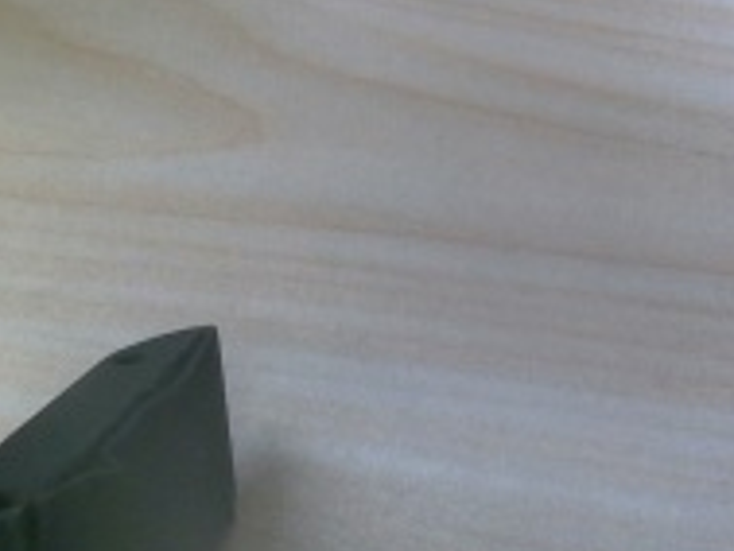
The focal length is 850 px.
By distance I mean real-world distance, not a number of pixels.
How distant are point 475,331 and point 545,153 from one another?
33 millimetres

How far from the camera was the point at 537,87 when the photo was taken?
0.142 m

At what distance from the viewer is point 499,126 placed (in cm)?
14.0

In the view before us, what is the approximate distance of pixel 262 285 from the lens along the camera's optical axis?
0.435 ft

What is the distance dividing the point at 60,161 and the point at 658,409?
0.104 meters

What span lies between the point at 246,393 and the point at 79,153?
5.3cm

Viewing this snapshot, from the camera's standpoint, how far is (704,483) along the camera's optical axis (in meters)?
0.108

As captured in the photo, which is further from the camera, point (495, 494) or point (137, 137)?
point (137, 137)

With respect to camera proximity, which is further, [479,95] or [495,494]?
[479,95]

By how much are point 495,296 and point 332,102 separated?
0.046 meters

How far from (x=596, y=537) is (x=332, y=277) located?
5.5 centimetres

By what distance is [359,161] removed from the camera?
141 millimetres

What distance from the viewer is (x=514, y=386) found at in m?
0.119

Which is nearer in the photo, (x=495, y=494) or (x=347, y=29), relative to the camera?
(x=495, y=494)

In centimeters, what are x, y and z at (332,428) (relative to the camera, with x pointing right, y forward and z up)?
(-0.4, 12.0, -2.2)

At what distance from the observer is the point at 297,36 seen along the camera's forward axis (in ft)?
0.509

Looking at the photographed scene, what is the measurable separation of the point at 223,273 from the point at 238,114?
0.030 m

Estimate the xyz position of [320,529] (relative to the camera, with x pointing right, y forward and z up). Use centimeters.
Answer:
(-0.6, 11.4, -3.4)

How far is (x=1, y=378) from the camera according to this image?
132 mm

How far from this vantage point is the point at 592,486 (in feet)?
0.361

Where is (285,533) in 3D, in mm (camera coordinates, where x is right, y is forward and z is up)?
(-11, 115, -35)
